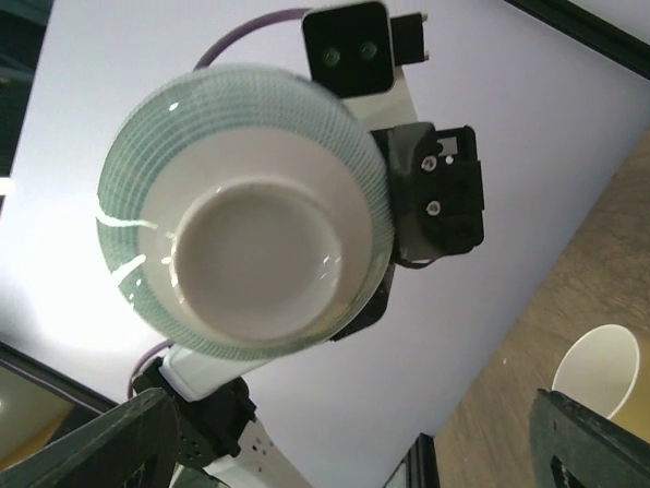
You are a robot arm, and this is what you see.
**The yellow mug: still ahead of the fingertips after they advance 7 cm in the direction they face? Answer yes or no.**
yes

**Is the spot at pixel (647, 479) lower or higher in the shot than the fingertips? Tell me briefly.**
In the shot, the spot at pixel (647, 479) appears lower than the fingertips.

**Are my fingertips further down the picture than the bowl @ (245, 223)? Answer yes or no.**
Yes.

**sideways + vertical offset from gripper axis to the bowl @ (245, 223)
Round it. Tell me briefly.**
Go 3 cm left and 3 cm up.

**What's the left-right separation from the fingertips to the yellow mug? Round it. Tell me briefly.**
It comes to 20 cm right.

